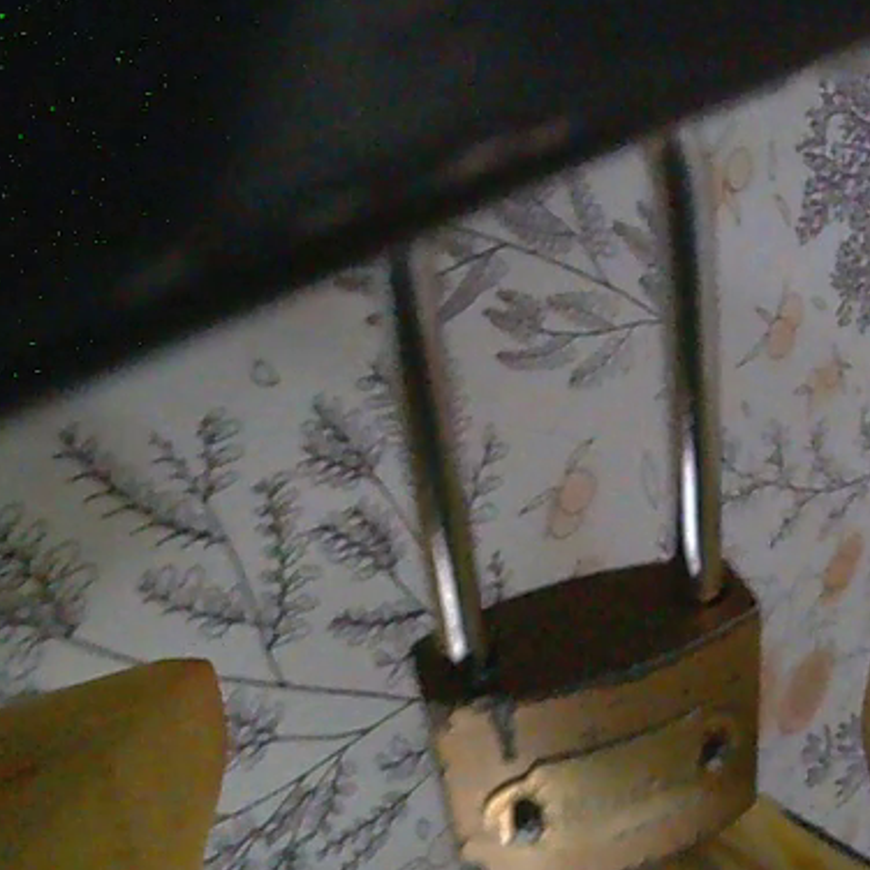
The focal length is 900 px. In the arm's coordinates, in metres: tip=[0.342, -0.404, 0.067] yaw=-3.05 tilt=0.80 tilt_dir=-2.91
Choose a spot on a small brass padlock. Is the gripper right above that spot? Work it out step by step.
Small brass padlock: at (600, 736)
Where the gripper would land: (543, 696)
Error right in the image ≈ -0.003 m
Error up in the image ≈ 0.003 m
Image right, in the arm's axes = (cos(yaw), sin(yaw)) = (cos(-3.05), sin(-3.05)) = (-0.996, -0.091)
Image up, in the arm's axes = (-sin(yaw), cos(yaw)) = (0.091, -0.996)
Move = error right · image right + error up · image up = -0.003 · (-0.996, -0.091) + 0.003 · (0.091, -0.996) = (0.003, -0.003) m
Target = tip + move = (0.342, -0.404) + (0.003, -0.003) = (0.345, -0.407) m
Length of the move = √(0.003² + (-0.003)²) = 0.004 m
Lined up (within 0.02 m)? 0.004 < 0.02, so yes
